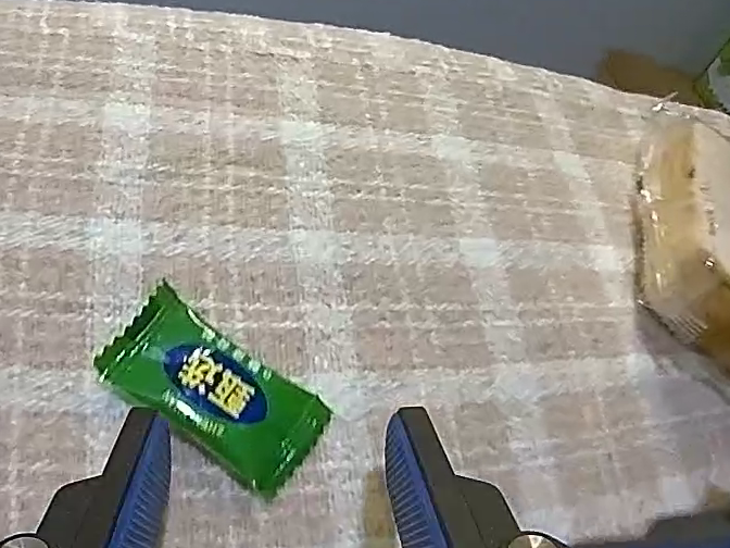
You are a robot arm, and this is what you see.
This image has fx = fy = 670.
Operator: How long does the green packet measure from end to end? Roughly is fine.
Robot: I make the green packet about 2 inches.
Operator: Let me know whether the green packet exceeds 0.38 inches in width.
Robot: yes
Operator: How much distance separates the camera from the green packet? Roughly is fine.
Robot: 5 inches from the camera.
